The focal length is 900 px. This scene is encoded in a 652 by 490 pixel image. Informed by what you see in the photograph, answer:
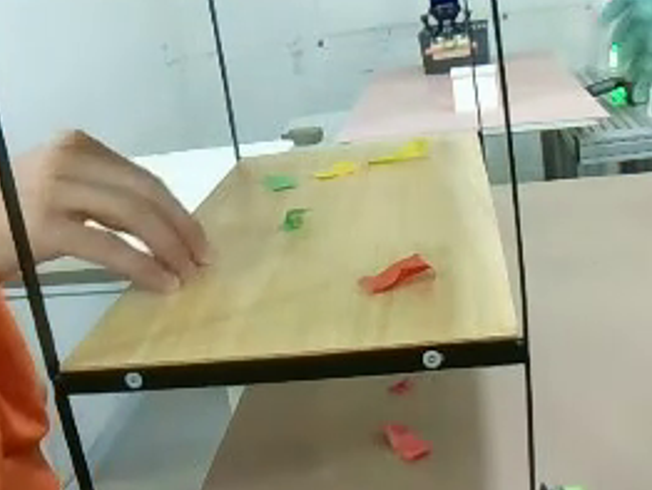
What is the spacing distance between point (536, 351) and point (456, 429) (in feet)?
0.400

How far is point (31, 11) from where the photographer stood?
2.373 meters

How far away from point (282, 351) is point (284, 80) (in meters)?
3.345

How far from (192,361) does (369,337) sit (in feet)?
0.242

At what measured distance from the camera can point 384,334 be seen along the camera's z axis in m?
0.371

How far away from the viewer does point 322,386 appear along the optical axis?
0.684 m

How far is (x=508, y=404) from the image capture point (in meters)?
0.622

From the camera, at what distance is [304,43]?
358.0 centimetres

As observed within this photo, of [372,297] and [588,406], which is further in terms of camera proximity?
[588,406]

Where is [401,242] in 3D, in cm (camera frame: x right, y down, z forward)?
(4.1, -0.1, 47.8)

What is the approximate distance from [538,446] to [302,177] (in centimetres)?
25.0

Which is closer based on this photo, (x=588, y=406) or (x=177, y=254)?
(x=177, y=254)

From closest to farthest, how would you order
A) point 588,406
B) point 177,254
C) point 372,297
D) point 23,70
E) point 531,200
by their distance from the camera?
point 372,297, point 177,254, point 588,406, point 531,200, point 23,70

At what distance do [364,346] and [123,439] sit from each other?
2215 millimetres

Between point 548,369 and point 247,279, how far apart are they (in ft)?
0.983

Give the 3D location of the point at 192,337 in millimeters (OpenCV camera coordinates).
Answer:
(-58, 41, 392)

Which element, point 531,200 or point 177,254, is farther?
point 531,200

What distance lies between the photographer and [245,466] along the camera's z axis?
0.590m

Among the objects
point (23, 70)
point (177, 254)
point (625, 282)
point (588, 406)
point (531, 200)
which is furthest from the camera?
point (23, 70)

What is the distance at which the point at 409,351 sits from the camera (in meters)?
0.357

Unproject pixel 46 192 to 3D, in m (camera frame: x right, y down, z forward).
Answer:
(-0.131, -0.025, 0.408)

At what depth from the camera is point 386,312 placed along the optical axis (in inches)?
15.46

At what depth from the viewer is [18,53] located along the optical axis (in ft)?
7.496
